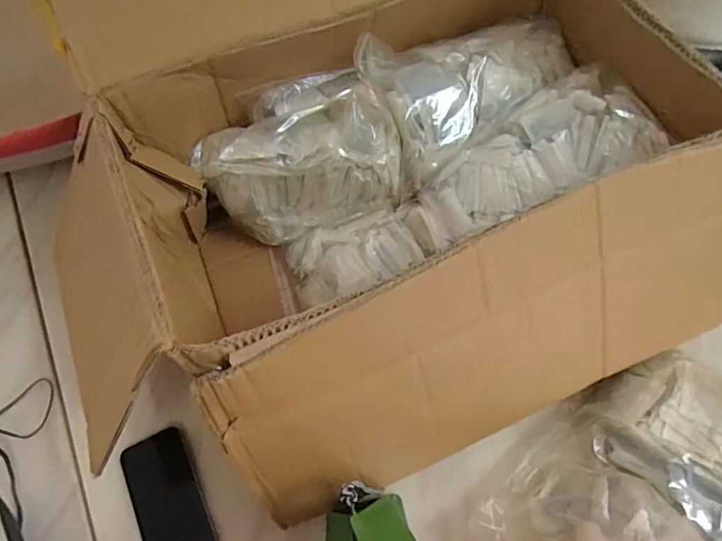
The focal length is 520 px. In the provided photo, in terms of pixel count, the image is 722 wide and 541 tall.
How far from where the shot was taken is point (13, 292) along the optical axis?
665mm

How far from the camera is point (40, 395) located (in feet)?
1.967

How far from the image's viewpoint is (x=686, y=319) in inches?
21.32

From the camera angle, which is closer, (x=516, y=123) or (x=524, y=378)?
(x=524, y=378)

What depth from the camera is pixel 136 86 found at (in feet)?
1.647

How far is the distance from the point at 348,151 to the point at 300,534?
41.4 cm

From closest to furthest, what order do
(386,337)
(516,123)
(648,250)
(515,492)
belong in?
(386,337) → (648,250) → (515,492) → (516,123)

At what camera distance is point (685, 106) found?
0.534m

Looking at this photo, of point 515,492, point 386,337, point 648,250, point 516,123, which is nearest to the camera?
point 386,337

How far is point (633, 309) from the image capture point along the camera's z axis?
0.509m

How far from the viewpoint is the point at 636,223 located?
1.500 ft

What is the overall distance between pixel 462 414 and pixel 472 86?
37.7cm

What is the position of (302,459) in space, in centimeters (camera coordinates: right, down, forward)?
(-5.2, 16.8, 45.8)

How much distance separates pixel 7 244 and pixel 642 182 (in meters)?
0.761

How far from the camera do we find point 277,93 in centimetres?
59.5

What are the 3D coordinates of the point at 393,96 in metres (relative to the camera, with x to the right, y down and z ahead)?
(0.037, -0.198, 0.590)

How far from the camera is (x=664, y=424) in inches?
20.25

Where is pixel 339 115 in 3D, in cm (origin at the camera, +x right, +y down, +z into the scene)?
(-2.5, -17.6, 58.4)

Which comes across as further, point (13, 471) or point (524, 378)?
point (13, 471)

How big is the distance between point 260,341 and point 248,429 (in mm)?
92

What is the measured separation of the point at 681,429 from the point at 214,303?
0.520 metres

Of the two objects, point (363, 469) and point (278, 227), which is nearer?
point (363, 469)

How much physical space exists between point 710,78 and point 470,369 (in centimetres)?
36.1
